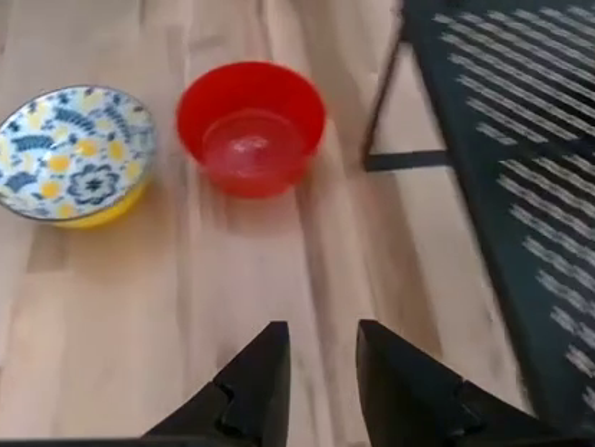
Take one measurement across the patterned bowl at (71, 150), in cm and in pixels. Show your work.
Physical span ≈ 11.3 cm
Opposite edges: (53, 223), (87, 86)
Span in pixels = √((87 - 53)² + (223 - 86)²) = 141 px
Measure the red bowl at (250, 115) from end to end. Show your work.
Physical span ≈ 12.0 cm
Opposite edges: (213, 69), (297, 180)
Span in pixels = √((297 - 213)² + (180 - 69)²) = 139 px
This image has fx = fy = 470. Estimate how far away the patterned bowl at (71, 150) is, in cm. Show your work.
Distance from the camera = focal length × physical span / span in pixels = 470 × 11.3 / 141 = 37.7 cm
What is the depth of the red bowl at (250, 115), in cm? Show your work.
Distance from the camera = focal length × physical span / span in pixels = 470 × 12.0 / 139 = 40.6 cm
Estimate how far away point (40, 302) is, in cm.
34.7
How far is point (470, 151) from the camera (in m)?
0.222
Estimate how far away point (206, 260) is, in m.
0.364
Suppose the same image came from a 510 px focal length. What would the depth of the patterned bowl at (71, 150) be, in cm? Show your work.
Distance from the camera = focal length × physical span / span in pixels = 510 × 11.3 / 141 = 40.9 cm
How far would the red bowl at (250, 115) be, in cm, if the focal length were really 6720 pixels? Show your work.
Distance from the camera = focal length × physical span / span in pixels = 6720 × 12.0 / 139 = 580.1 cm
